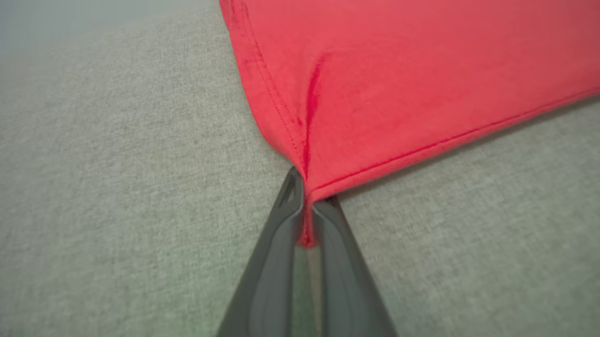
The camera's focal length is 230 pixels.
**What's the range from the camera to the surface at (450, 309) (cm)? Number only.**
7.2

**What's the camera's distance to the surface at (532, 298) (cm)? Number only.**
7.1

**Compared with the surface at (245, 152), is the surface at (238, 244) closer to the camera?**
yep

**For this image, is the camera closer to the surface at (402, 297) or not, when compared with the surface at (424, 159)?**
yep

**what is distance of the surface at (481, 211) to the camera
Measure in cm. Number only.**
8.6

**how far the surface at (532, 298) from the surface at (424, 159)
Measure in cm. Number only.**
5.9

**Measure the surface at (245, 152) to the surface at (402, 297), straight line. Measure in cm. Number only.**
8.5

